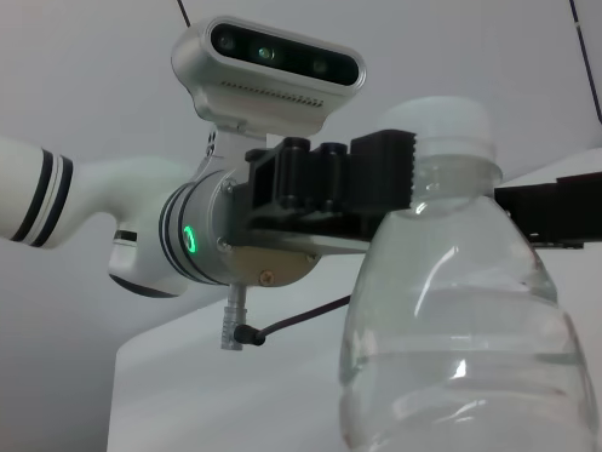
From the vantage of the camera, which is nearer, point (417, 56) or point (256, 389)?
point (256, 389)

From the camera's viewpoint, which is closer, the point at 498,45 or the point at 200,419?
the point at 200,419

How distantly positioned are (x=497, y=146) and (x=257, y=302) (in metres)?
0.33

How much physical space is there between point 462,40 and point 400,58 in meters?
0.07

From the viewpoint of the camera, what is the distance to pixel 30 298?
76.8 centimetres

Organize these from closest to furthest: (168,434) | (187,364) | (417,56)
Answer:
(168,434) → (187,364) → (417,56)

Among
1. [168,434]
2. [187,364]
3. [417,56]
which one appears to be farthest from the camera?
[417,56]

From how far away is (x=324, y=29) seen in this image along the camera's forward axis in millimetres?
774

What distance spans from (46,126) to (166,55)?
142mm

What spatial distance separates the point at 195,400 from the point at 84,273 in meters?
0.23

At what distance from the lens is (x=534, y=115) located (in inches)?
33.30

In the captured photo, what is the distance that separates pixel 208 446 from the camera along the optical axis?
539 millimetres

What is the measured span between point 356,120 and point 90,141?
0.29m

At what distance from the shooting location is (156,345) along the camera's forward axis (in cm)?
75.0

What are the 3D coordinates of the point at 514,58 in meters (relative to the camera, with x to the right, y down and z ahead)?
(0.237, -0.186, 0.824)

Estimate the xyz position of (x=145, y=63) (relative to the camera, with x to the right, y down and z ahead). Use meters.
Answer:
(-0.158, -0.166, 0.745)

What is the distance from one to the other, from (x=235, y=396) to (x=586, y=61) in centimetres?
55.0

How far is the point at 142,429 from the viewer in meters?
0.60

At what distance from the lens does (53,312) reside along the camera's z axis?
2.549 ft

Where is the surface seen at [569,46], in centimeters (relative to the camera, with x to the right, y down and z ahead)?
(30.0, -20.1, 83.2)

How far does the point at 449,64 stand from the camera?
0.81 metres

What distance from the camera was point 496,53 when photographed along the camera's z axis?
81.8 centimetres

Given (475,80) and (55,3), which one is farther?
(475,80)
